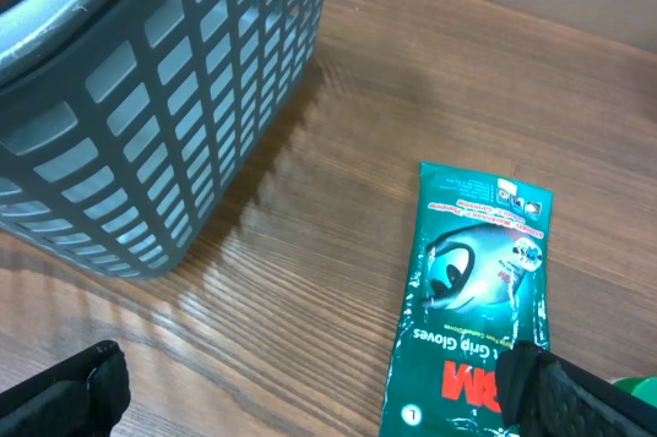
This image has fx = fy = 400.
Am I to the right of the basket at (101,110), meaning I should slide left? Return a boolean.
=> true
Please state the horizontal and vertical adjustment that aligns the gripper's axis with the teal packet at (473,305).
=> You'd move 0.139 metres right and 0.151 metres down.
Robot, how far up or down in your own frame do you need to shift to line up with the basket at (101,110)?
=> Target offset 0.041 metres up.
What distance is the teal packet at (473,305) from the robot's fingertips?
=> The teal packet at (473,305) is 0.296 metres away.
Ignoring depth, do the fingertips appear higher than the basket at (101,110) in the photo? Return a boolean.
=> False.
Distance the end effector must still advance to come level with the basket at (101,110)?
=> Roughly 0.097 metres.
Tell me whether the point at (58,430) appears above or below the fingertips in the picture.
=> The point at (58,430) appears below the fingertips in the picture.
